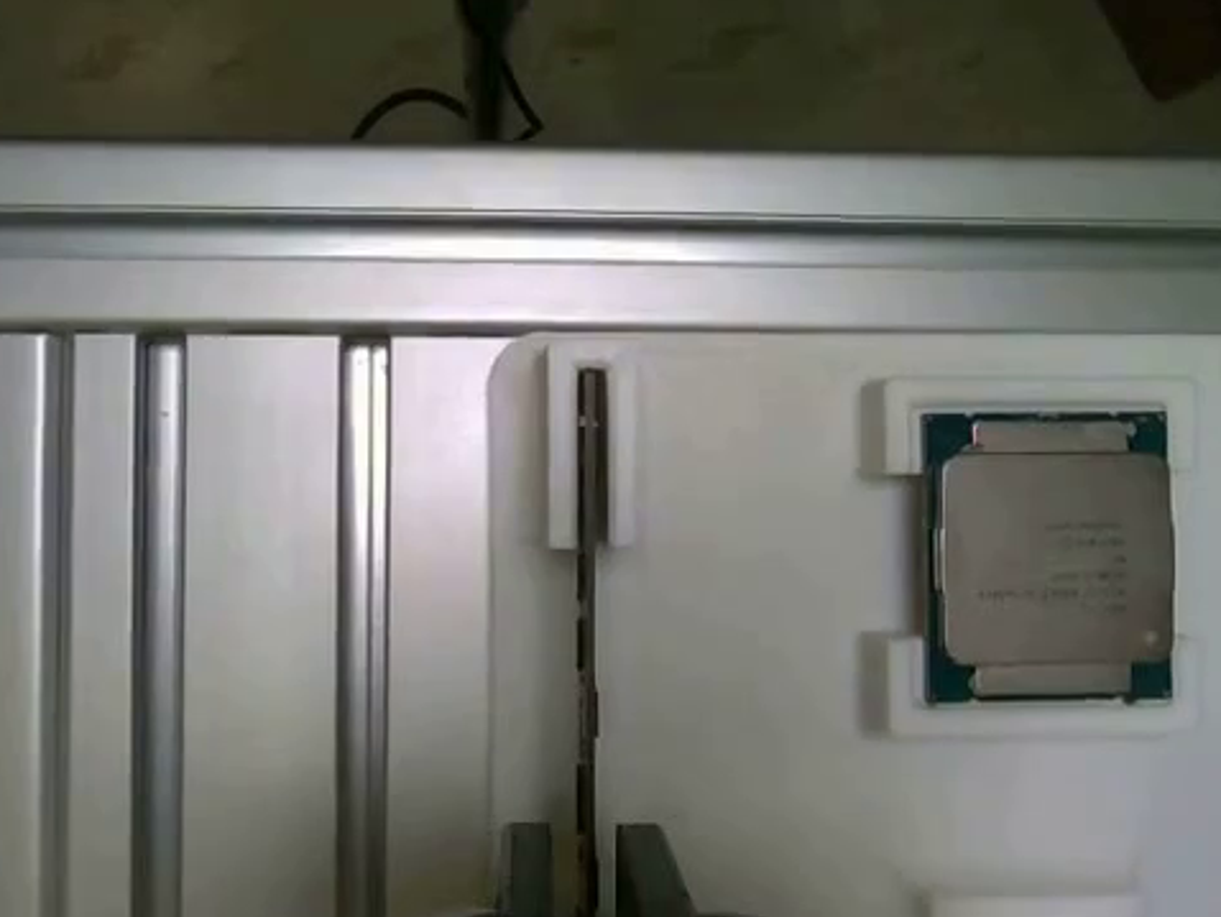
How far away does the processor chip near [1051, 507] sit from the point where this was shot?
Answer: 17 cm
How far should the jaws open to grab the processor chip near [1051, 507]?
Answer: 4 cm
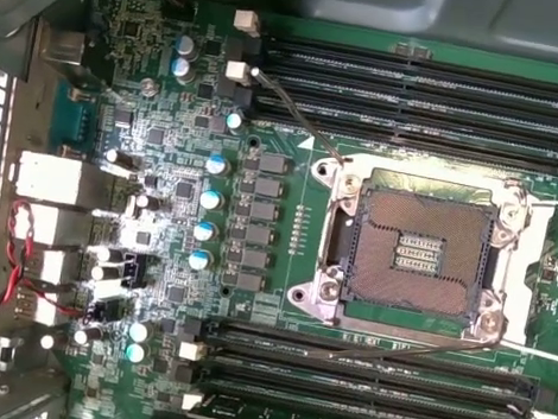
How far away does the CPU socket near [427, 239] sit from the point where this was shot?
Answer: 21 cm
How far should the jaws open to grab the CPU socket near [427, 239]?
Answer: 9 cm
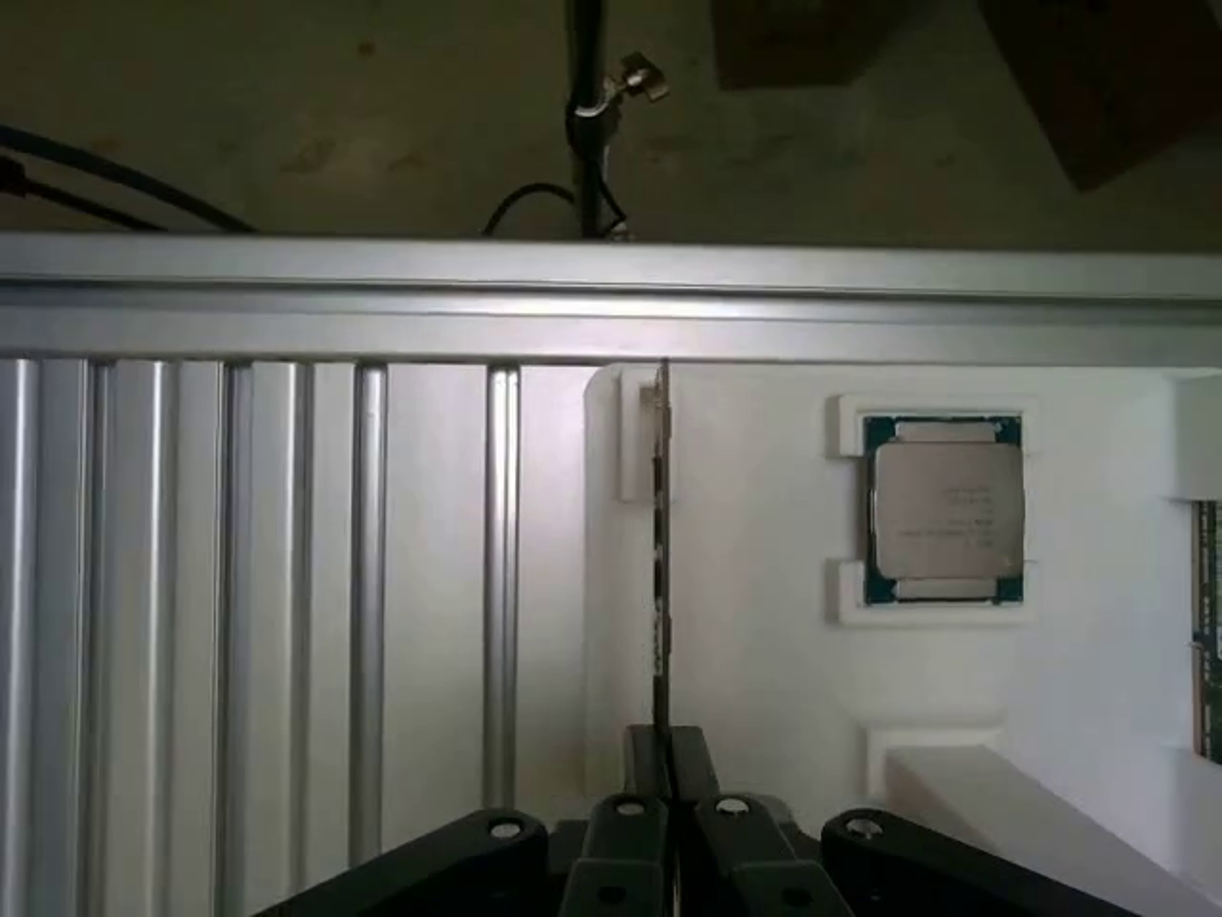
How far away does the processor chip near [948, 505] sit from the point where this was shot?
Answer: 20 cm
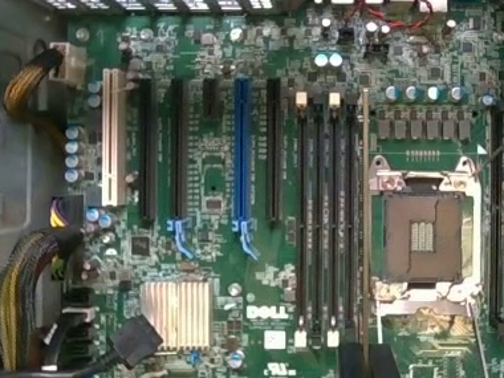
How far away does the processor chip near [423, 224] sit from the point where this was shot?
Answer: 34 cm
